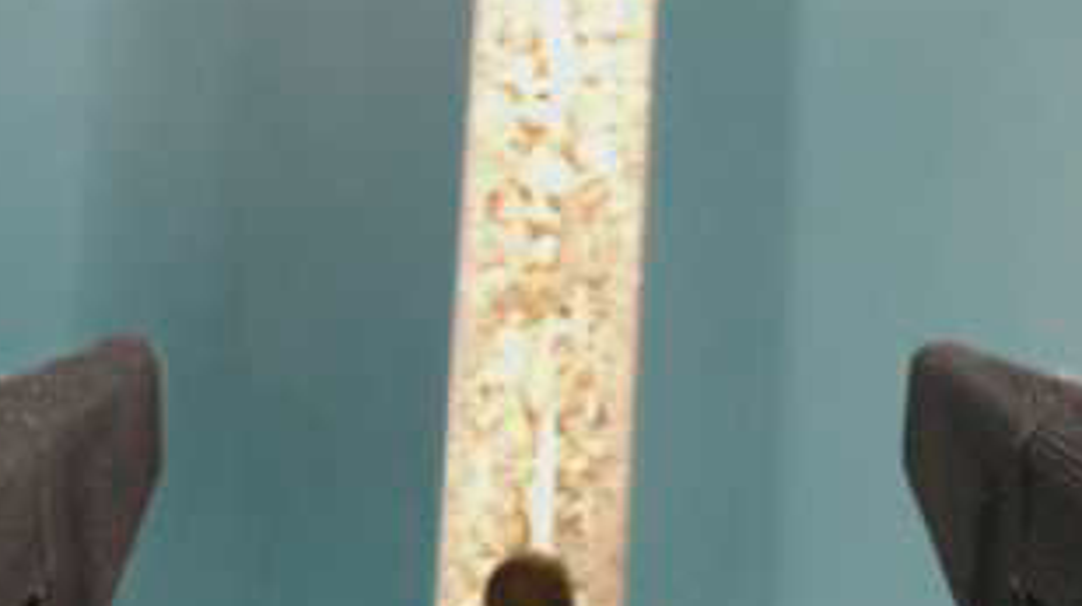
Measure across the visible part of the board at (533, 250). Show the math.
Actual size ~ 1.5 cm
Edges: (461, 246), (643, 257)
Size in pixels = sqrt((643 - 461)**2 + (257 - 246)**2) = 182 px
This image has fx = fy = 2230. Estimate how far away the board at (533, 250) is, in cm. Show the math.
Distance from the camera = focal length * actual size / size in pixels = 2230 * 1.5 / 182 = 18.4 cm
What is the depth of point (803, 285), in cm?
23.6
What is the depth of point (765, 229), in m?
0.237
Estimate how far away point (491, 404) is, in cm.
18.1
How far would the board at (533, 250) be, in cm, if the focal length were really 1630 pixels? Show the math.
Distance from the camera = focal length * actual size / size in pixels = 1630 * 1.5 / 182 = 13.4 cm
